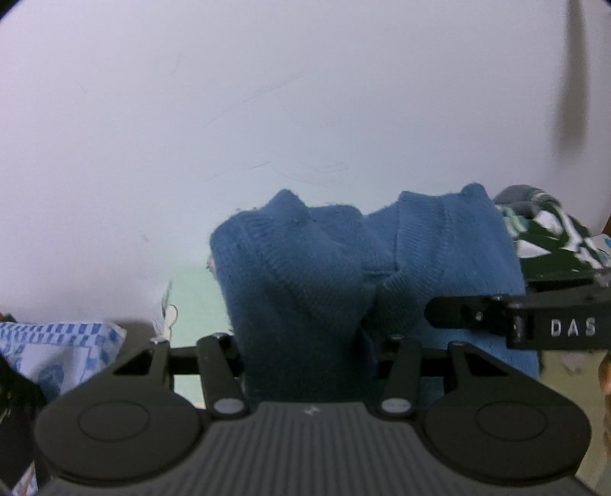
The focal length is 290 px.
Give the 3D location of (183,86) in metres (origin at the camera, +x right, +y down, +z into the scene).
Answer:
(-0.158, -0.197, 0.267)

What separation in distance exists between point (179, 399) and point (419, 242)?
13.5 cm

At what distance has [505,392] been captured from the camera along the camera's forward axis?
2.25 inches

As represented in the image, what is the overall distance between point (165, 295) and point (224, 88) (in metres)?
0.353

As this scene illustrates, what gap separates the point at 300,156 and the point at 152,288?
0.333m

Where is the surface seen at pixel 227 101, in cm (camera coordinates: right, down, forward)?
(-10.7, -18.2, 29.5)

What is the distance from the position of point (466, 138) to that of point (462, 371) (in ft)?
1.448

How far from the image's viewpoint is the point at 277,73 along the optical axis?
0.942 ft

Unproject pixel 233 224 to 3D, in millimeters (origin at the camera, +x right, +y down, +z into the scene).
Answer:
(-35, -12, 116)

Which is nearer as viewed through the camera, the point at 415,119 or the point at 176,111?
the point at 176,111

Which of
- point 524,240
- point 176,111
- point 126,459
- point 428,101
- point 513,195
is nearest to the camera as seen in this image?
point 126,459

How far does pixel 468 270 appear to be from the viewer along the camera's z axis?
0.146 meters

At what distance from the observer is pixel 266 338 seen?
10.7cm

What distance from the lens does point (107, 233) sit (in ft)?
1.159

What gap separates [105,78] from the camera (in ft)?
0.730

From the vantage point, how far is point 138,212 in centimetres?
35.1

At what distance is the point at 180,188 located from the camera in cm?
34.9

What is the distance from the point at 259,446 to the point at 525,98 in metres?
0.594

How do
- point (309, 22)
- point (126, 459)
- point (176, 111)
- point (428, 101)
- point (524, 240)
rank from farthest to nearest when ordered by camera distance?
point (524, 240) > point (428, 101) > point (176, 111) > point (309, 22) > point (126, 459)

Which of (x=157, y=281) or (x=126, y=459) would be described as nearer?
(x=126, y=459)

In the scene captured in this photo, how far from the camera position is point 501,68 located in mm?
318

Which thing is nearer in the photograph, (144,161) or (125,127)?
(125,127)

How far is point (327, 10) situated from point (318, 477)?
15.16 inches
